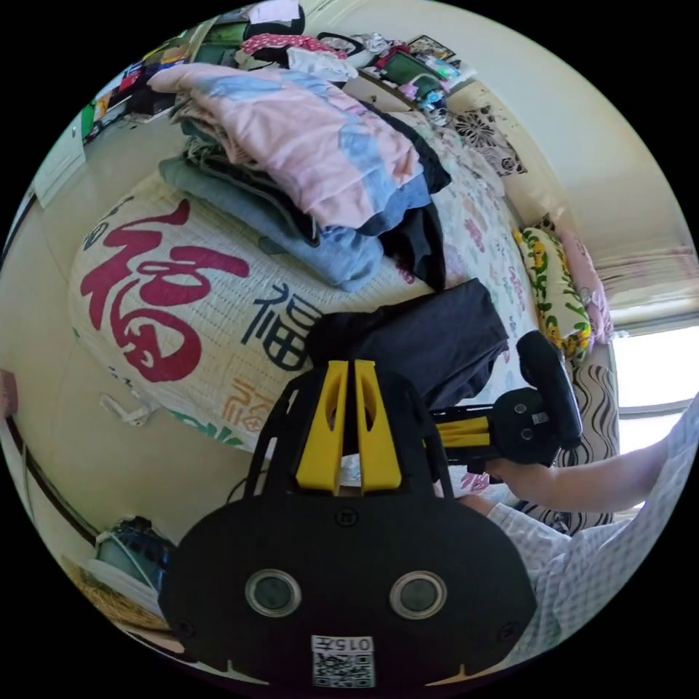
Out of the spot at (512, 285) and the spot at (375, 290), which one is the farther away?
The spot at (512, 285) is farther.
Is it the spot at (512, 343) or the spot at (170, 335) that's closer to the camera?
The nearer one is the spot at (170, 335).
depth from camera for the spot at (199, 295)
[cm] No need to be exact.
Looks like 16 cm.
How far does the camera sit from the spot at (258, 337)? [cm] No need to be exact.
Approximately 19 cm.
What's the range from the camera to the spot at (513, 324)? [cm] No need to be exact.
It's roughly 57 cm from the lens.
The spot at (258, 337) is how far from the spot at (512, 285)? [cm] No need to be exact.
That's roughly 90 cm.
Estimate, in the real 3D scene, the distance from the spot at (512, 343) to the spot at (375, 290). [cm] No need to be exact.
Around 56 cm.
